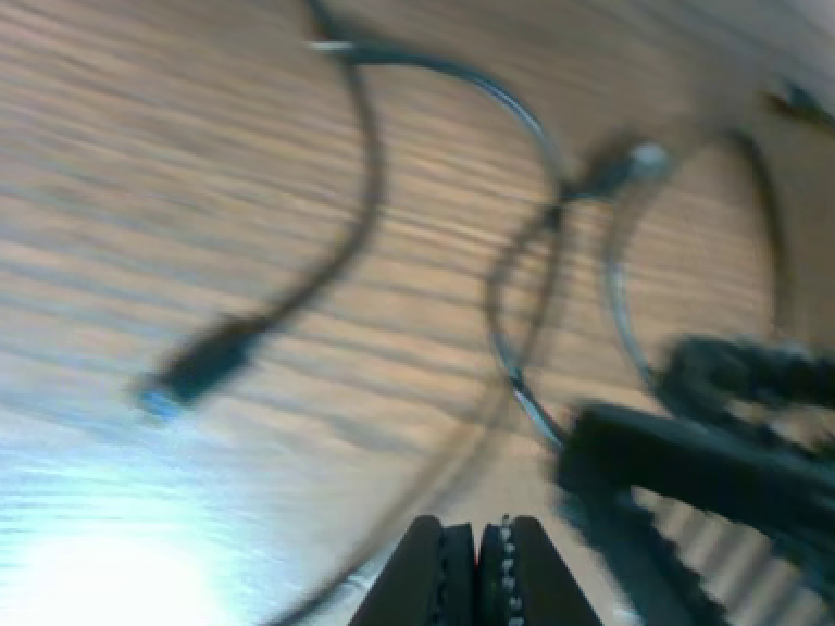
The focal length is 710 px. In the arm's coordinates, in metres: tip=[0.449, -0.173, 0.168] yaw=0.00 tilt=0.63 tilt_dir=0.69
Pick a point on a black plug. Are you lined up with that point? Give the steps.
Black plug: pixel (209, 359)
Spot straight below the gripper: (231, 370)
Gap right in the picture ≈ -0.007 m
Gap up in the picture ≈ 0.004 m
Picture right, in the arm's axes = (cos(yaw), sin(yaw)) = (cos(0.00), sin(0.00)) = (1.000, 0.000)
Picture up, in the arm's axes = (-sin(yaw), cos(yaw)) = (0.000, 1.000)
Move = gap right × picture right + gap up × picture up = -0.007 × (1.000, 0.000) + 0.004 × (0.000, 1.000) = (-0.007, 0.004) m
New position = tip + move = (0.449, -0.173) + (-0.007, 0.004) = (0.442, -0.169) m
Length of the move = √((-0.007)² + 0.004²) = 0.008 m
Lined up (within 0.02 m)? 0.008 < 0.02, so yes
